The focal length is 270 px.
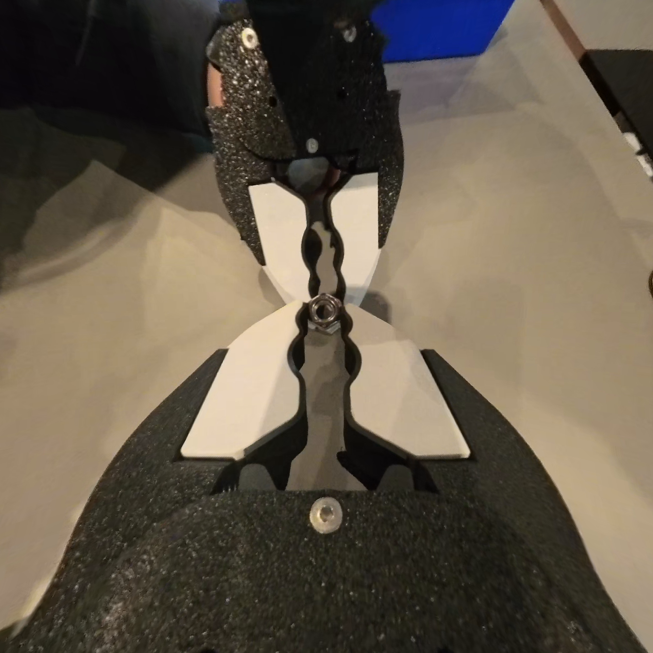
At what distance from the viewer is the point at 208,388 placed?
0.079 metres

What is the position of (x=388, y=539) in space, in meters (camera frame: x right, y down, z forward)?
(0.010, 0.035, 0.045)

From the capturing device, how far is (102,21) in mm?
157

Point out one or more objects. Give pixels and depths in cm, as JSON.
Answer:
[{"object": "hex nut", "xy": [321, 314], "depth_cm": 14.0}]

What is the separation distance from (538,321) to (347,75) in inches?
8.07

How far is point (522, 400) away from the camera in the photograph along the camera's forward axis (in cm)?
18.9

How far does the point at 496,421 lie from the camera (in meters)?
0.069

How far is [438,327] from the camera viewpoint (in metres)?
0.201

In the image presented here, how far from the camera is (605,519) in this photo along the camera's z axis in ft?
0.556

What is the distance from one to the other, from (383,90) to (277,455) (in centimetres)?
15.4

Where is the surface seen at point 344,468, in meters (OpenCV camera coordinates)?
(0.011, 0.087, 0.167)

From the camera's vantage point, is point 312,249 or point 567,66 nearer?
point 312,249

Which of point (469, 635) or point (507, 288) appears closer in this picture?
point (469, 635)

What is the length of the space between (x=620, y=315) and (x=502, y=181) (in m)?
0.146

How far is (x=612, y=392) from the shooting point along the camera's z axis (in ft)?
0.640

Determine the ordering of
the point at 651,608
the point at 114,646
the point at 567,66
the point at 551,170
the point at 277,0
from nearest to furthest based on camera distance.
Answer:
1. the point at 114,646
2. the point at 277,0
3. the point at 651,608
4. the point at 551,170
5. the point at 567,66

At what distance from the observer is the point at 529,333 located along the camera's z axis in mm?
205

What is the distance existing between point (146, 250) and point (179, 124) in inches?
4.09
